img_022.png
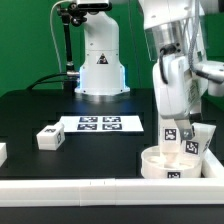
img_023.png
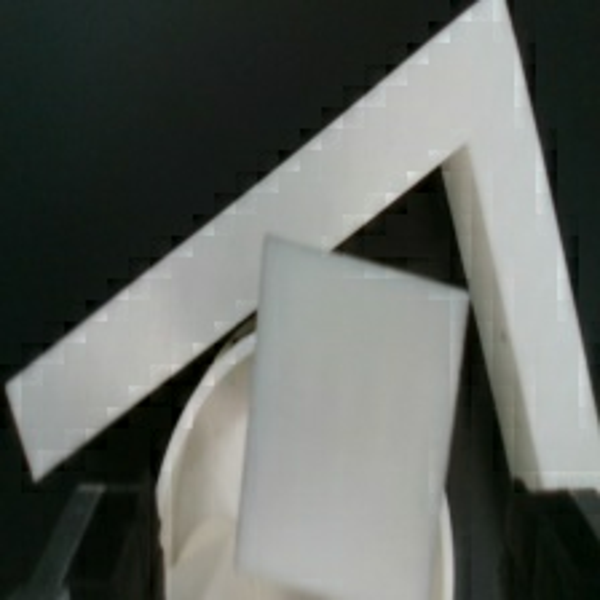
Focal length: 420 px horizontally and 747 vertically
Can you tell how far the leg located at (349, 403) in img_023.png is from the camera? 72 mm
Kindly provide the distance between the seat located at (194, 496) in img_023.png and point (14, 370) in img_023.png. 77 mm
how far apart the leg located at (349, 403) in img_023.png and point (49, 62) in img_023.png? 149 mm
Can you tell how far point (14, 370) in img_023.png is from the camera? 167 mm
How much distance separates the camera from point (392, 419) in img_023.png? 72 mm
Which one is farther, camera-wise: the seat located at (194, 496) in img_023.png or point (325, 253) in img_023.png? The seat located at (194, 496) in img_023.png
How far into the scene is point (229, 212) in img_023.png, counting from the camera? 133 mm
